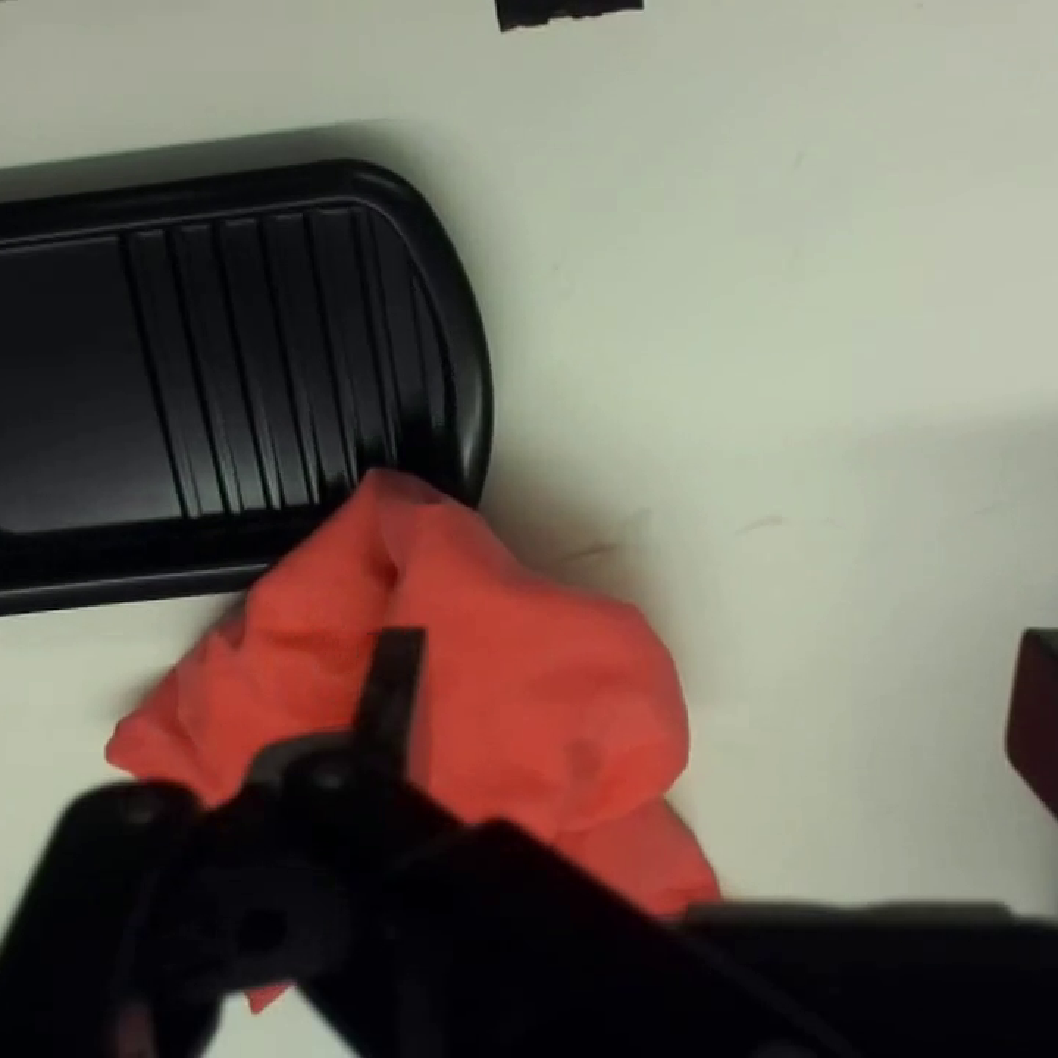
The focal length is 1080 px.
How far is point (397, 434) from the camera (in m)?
0.422
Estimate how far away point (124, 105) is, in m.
0.390
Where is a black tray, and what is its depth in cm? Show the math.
Location: (118, 372)
Edges: (119, 191), (170, 594)
Span in the image = √((170 - 119)² + (594 - 191)²) = 406 px
Physical span ≈ 15.2 cm
Distance = focal length · physical span / span in the image = 1080 · 15.2 / 406 = 40.4 cm
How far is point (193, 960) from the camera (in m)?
0.110
